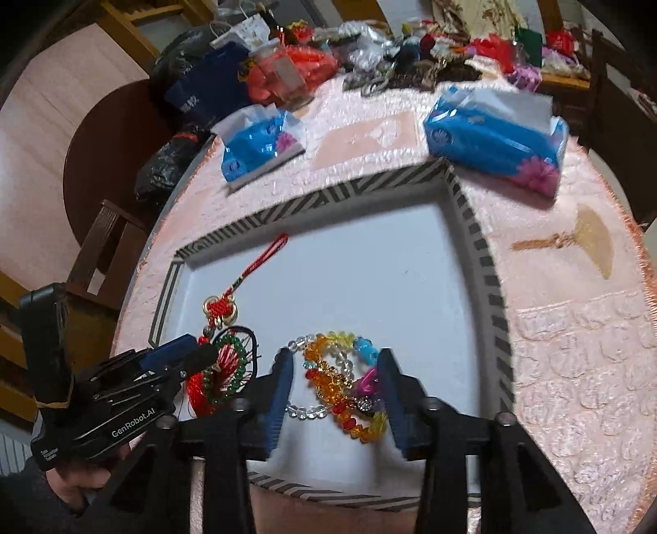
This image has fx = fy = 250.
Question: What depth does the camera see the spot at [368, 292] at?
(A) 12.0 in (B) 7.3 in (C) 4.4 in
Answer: (B) 7.3 in

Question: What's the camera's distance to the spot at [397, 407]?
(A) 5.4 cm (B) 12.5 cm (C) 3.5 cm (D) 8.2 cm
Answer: (D) 8.2 cm

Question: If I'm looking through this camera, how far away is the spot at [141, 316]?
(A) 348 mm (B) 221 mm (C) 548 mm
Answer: (A) 348 mm

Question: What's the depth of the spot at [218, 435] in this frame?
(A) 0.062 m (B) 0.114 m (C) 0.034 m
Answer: (A) 0.062 m

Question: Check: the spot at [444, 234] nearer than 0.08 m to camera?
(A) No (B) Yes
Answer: (A) No

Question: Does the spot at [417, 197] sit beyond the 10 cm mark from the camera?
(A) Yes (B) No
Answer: (A) Yes

